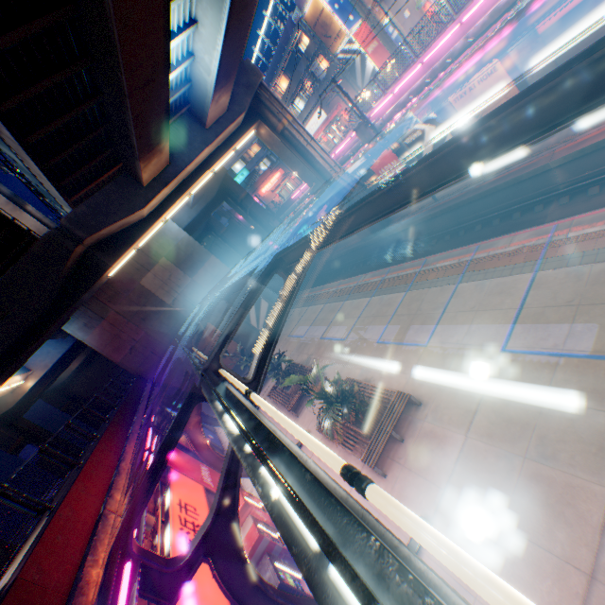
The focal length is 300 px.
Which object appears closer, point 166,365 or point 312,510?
point 312,510

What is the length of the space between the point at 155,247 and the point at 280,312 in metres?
24.2

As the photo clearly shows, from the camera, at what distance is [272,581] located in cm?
746

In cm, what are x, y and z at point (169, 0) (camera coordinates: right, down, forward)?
(-392, -891, 892)

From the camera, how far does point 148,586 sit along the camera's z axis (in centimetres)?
511

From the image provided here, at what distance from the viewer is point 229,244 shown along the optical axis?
158ft

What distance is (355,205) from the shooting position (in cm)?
380

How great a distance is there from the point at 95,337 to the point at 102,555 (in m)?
22.5

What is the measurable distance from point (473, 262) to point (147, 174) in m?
16.9

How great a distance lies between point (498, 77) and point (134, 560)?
68.5ft

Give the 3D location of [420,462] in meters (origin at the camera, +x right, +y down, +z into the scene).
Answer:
(3.44, 4.68, 8.84)

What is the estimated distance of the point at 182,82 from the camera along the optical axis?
16.0m

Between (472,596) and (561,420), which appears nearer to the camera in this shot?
(472,596)

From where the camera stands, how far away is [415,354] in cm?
1205

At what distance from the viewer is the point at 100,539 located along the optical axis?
20.3 ft

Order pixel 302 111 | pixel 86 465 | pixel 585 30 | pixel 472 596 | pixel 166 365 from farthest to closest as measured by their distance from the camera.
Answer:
1. pixel 302 111
2. pixel 166 365
3. pixel 585 30
4. pixel 86 465
5. pixel 472 596

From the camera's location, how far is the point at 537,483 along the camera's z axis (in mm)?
6465

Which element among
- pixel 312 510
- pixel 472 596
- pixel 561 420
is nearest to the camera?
pixel 312 510

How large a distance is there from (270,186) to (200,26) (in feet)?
143

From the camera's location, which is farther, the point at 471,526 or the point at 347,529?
the point at 471,526

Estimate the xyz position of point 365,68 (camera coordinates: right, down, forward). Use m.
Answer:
(6.38, -23.73, 30.69)

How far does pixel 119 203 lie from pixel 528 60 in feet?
69.0

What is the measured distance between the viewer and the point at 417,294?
1473 centimetres
